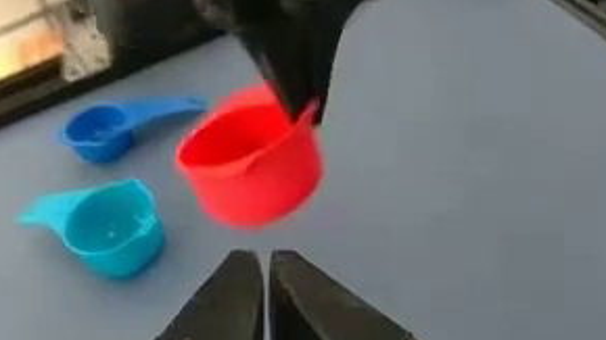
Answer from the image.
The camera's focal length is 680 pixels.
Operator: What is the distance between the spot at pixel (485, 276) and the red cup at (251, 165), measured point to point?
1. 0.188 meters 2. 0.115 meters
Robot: 1. 0.188 meters
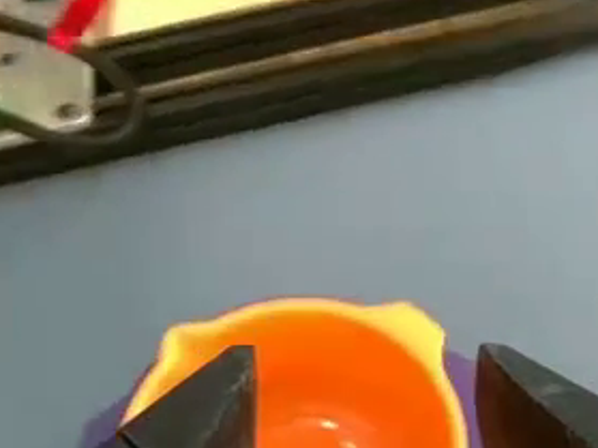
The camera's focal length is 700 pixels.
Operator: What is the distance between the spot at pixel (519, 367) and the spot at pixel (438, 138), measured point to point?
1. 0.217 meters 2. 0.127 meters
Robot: 1. 0.217 meters
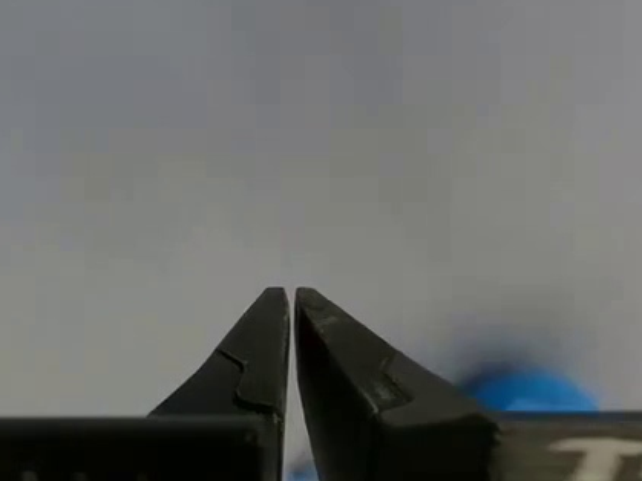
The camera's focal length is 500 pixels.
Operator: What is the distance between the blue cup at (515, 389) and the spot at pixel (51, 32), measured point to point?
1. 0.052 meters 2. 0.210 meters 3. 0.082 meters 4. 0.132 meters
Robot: 2. 0.210 meters
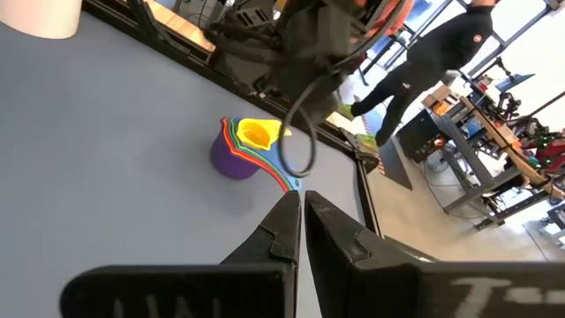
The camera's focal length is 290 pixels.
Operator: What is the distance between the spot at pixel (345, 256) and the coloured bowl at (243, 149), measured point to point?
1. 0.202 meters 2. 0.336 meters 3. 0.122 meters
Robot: 2. 0.336 meters
